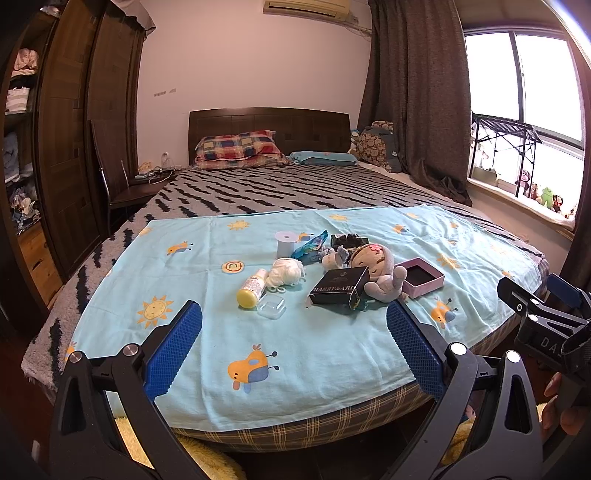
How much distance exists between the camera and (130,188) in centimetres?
135.9

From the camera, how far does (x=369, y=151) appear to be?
6.069 ft

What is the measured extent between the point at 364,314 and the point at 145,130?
2.220 m

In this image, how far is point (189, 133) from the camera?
5.438 feet

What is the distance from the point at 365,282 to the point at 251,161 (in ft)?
4.661

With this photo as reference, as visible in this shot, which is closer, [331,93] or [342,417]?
[342,417]

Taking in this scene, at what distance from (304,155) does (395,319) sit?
1.721 meters

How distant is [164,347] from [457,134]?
1.596m

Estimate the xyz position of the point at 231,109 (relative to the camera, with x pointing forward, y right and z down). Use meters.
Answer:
(1.694, -0.560, -1.120)

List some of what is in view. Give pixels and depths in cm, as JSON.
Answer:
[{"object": "blue wrapper", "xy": [309, 248], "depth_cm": 43.5}, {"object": "doll", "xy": [373, 271], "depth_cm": 34.7}, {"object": "black box", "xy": [340, 290], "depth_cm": 30.7}, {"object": "bottle", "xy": [252, 288], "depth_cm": 32.1}]

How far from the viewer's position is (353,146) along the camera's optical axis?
2027 millimetres

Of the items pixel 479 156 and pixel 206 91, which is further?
pixel 206 91

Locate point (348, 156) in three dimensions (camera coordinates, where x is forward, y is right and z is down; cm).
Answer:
(179.9, 43.9, -68.5)

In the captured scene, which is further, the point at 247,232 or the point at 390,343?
the point at 247,232

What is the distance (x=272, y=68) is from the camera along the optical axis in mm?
1655

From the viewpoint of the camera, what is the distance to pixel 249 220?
2.107 ft

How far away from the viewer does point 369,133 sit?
5.993ft

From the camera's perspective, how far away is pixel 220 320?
290 mm
